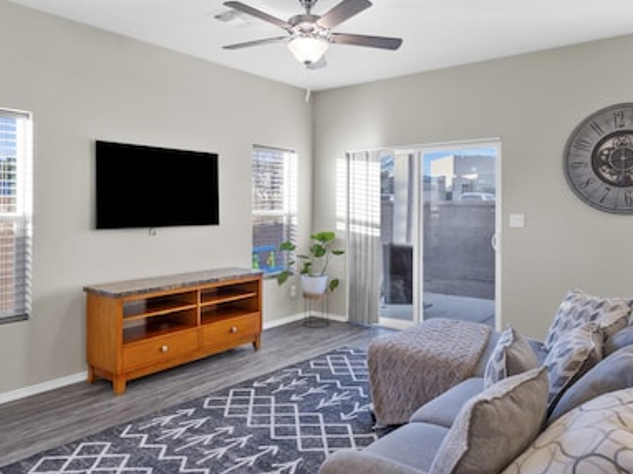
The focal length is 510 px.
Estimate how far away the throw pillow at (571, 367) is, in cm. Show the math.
Opposite edges: (596, 324), (551, 408)
Real size ≈ 34.4 cm
Size in pixels = √((596 − 551)² + (408 − 324)²) = 95 px
Depth = focal length × real size ÷ size in pixels = 510 × 34.4 ÷ 95 = 184.7 cm
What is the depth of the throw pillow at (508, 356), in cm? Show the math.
Opposite edges: (483, 384), (540, 361)
Real size ≈ 23.0 cm
Size in pixels = √((540 − 483)² + (384 − 361)²) = 61 px
Depth = focal length × real size ÷ size in pixels = 510 × 23.0 ÷ 61 = 192.3 cm
